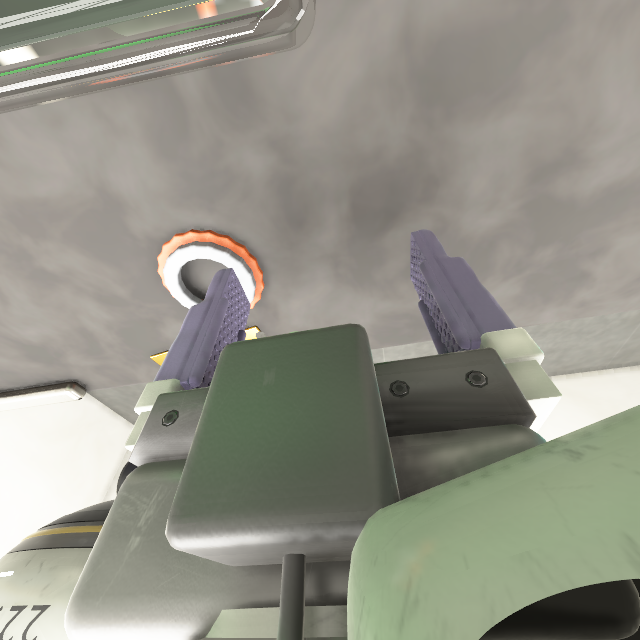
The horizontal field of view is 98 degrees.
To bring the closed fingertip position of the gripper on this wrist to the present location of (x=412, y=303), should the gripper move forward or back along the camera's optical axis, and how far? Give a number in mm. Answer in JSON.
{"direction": "forward", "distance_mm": 71}

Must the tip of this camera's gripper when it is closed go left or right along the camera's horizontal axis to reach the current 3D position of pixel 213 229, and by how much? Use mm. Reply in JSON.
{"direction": "left", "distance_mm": 71}

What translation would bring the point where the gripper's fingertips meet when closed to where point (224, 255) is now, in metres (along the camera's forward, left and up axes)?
(0.024, 0.063, 0.015)

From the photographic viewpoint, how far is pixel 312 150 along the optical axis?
152 mm

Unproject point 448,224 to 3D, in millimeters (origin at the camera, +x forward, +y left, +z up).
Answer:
(181, -83, 62)

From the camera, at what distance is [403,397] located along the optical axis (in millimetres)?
66

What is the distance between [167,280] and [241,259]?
0.179ft

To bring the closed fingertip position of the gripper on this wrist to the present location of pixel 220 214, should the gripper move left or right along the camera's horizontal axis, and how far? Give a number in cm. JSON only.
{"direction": "left", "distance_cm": 6.4}

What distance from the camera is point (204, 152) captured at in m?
0.15

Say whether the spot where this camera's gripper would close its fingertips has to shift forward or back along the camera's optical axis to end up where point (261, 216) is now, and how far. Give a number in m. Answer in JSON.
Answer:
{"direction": "forward", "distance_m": 0.020}

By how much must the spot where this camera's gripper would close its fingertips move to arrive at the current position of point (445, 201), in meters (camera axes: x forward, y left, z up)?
(0.015, -0.075, 0.046)

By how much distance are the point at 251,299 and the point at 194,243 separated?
0.172 feet

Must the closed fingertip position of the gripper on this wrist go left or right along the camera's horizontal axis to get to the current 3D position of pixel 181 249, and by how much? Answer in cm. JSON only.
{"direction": "left", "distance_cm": 9.0}

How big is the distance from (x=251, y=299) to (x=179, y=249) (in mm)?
56

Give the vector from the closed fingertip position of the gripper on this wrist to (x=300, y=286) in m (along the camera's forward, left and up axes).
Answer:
(0.058, 0.017, -0.001)

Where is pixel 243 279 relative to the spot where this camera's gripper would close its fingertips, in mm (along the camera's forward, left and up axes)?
(37, 54, 1)

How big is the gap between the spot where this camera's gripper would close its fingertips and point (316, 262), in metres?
0.05

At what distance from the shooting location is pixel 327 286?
21.4cm

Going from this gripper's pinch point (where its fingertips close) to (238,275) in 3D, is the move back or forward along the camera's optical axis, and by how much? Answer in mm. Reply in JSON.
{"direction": "forward", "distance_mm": 35}

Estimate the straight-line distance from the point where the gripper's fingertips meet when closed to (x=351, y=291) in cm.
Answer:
6.6
